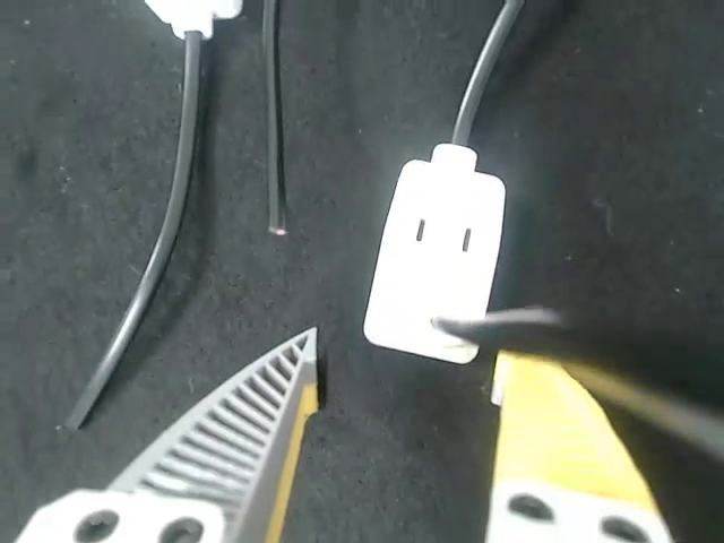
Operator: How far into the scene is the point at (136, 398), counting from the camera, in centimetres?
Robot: 15.6 cm.
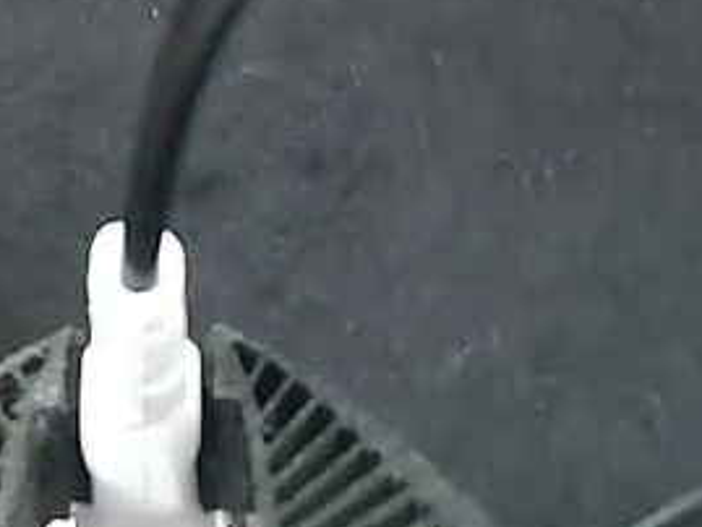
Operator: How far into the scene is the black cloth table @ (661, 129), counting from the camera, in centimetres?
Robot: 21.8 cm.
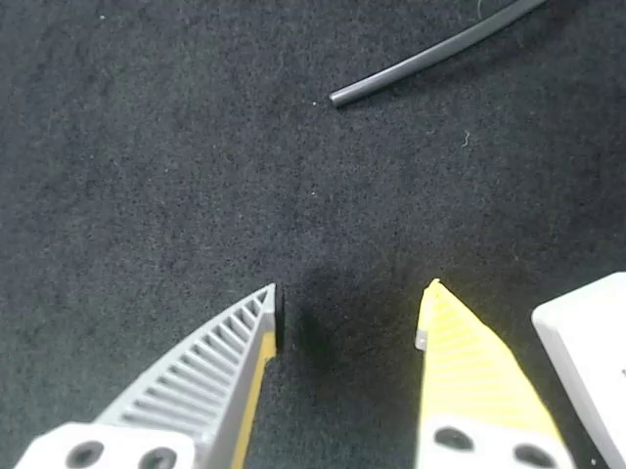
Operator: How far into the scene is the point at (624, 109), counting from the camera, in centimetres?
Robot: 12.5 cm.
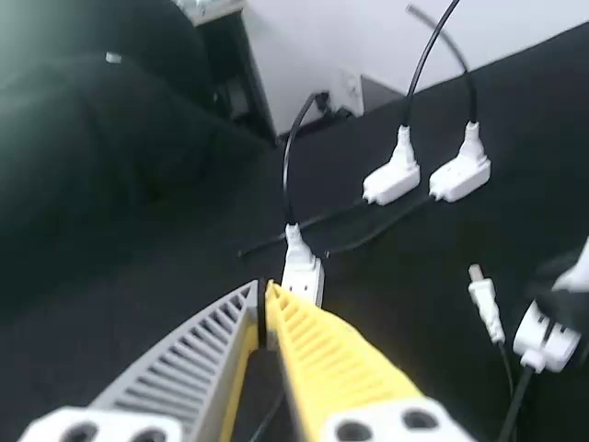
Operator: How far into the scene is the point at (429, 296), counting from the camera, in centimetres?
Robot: 30.2 cm.
